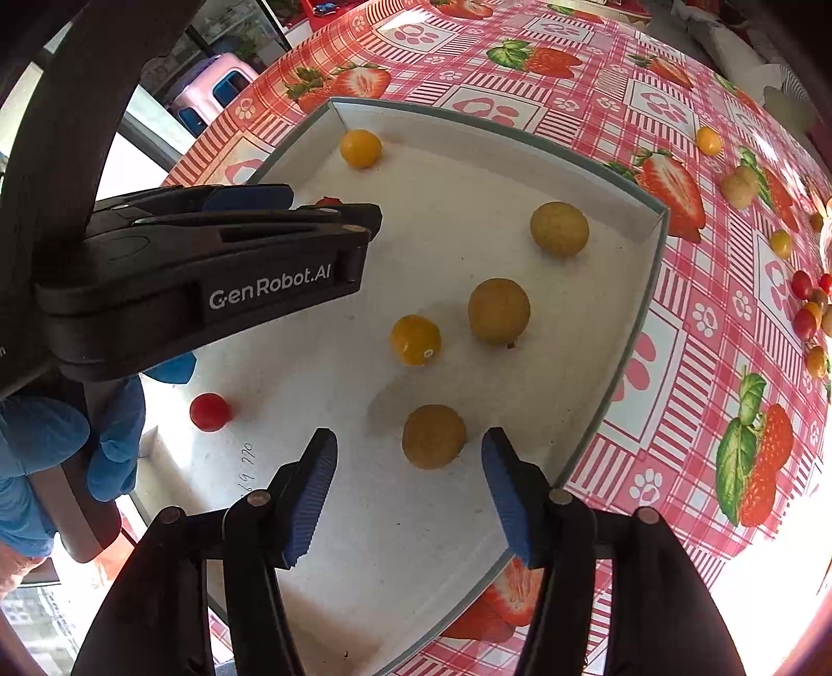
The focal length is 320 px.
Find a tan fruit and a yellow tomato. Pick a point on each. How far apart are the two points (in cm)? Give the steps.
Tan fruit: at (434, 428), depth: about 11.4 cm
Yellow tomato: at (414, 336), depth: about 12.6 cm
Offset across the image: about 3.5 cm
Depth offset = 12.6 - 11.4 = 1.2 cm
Distance = sqrt(offset across the image^2 + depth offset^2) = sqrt(3.5^2 + 1.2^2) = 3.7 cm
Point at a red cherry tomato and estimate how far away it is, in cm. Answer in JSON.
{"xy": [209, 409], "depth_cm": 14.2}
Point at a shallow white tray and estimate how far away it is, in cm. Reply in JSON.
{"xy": [408, 543], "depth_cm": 12.5}
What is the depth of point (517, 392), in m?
0.13
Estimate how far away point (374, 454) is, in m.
0.14
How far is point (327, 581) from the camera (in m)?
0.13
